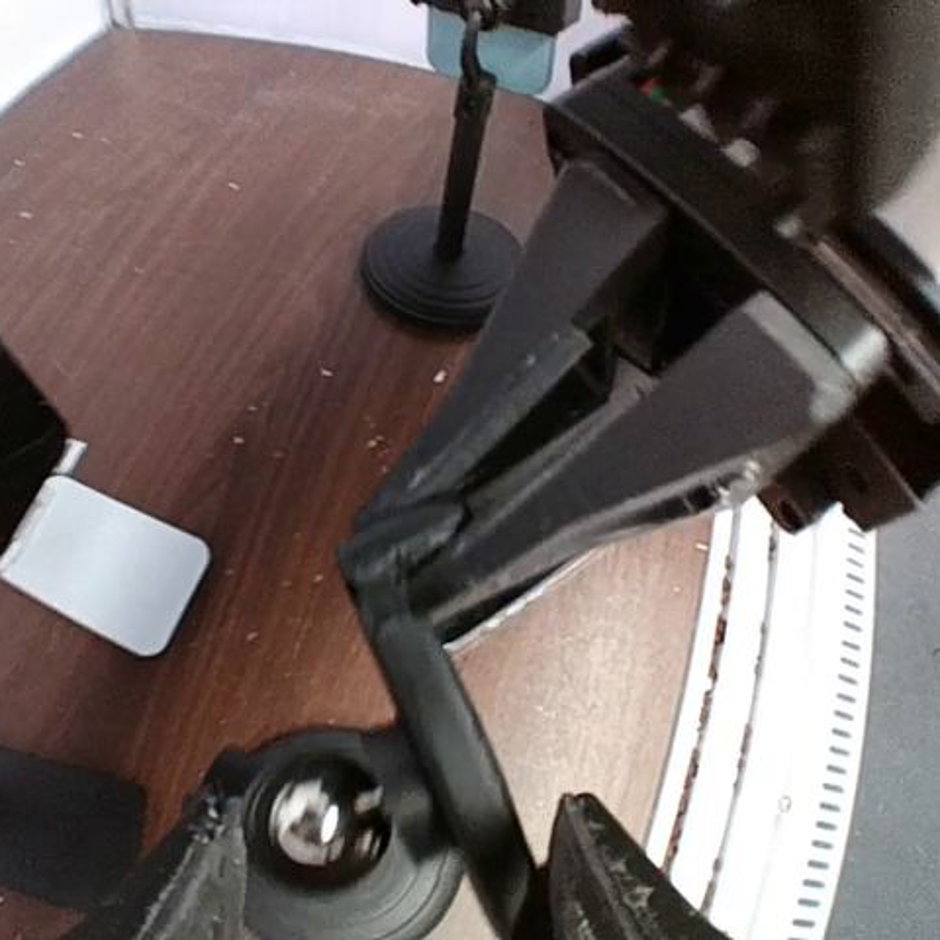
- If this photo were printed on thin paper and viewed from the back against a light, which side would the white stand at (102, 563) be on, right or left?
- Right
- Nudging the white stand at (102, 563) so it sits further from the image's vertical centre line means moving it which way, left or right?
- Left
